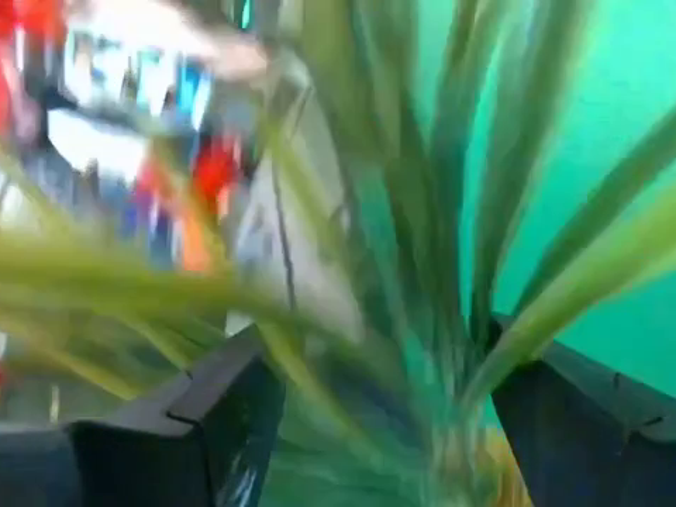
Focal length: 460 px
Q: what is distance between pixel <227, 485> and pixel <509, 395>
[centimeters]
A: 5.6 cm
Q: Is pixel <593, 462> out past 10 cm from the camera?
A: No
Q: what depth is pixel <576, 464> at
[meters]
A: 0.069 m
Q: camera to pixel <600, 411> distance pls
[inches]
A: 2.5 in
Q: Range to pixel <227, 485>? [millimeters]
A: 67 mm
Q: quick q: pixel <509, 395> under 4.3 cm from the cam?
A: No
